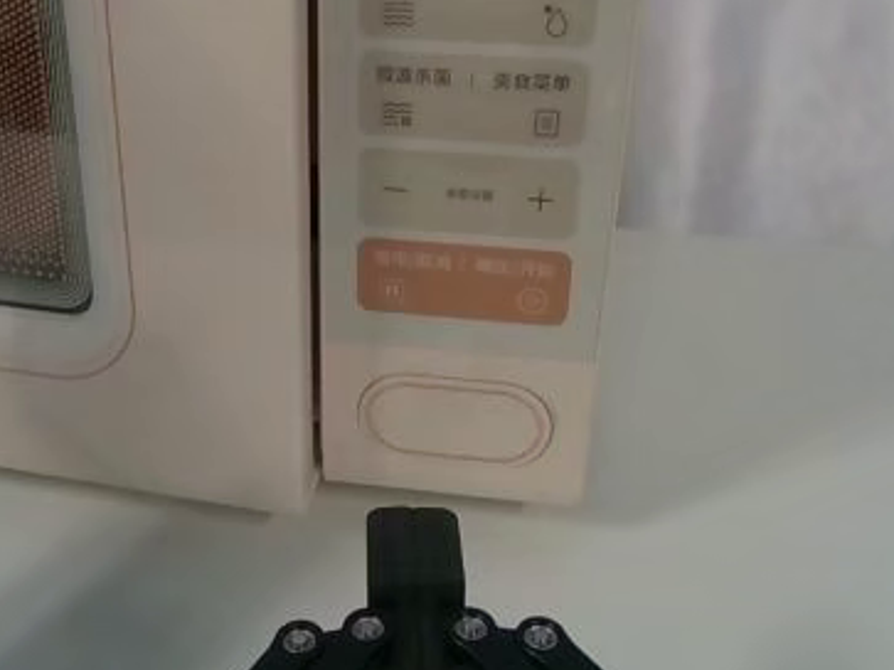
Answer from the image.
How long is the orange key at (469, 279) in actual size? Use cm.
about 6 cm
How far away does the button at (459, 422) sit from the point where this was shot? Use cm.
about 29 cm
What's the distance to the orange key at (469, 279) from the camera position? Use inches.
about 11 in
